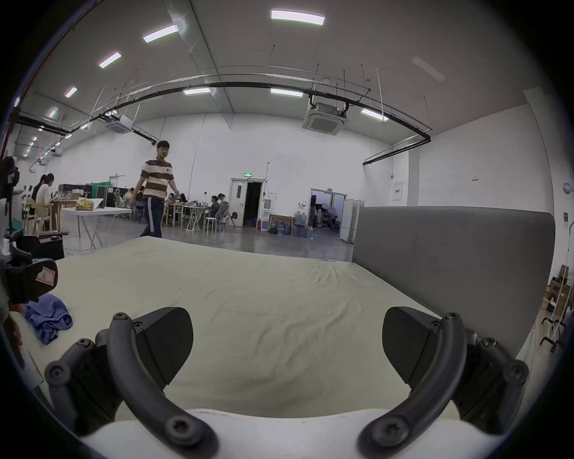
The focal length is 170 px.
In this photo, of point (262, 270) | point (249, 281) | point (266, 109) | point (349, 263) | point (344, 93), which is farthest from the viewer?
point (266, 109)

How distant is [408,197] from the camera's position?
6446 millimetres

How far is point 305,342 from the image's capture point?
1.393ft

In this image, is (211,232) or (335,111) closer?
(335,111)

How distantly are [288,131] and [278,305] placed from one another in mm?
8023

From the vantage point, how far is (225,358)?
0.319 m

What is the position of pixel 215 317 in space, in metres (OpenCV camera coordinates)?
(-0.231, 0.285, 0.475)

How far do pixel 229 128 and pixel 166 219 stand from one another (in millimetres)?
4932

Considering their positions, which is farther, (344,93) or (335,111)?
(344,93)

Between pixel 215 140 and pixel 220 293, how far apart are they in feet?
26.616

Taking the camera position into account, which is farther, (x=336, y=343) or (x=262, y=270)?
(x=262, y=270)

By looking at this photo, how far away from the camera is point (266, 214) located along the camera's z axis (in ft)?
23.578

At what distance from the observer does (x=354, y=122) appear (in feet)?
20.641

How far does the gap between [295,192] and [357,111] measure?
4470 mm

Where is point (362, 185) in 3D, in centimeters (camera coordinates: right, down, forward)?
(368.4, -218.5, 761.9)

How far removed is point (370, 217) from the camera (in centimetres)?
125.7

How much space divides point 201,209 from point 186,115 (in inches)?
228.15

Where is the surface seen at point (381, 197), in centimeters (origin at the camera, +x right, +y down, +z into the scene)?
(485.1, -167.6, 774.8)

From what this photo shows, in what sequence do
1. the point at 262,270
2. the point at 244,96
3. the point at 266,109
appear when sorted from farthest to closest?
the point at 266,109, the point at 244,96, the point at 262,270

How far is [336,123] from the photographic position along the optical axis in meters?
3.658

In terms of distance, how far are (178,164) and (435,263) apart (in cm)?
904.5

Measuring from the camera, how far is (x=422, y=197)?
20.276ft

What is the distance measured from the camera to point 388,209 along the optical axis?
103.8 centimetres
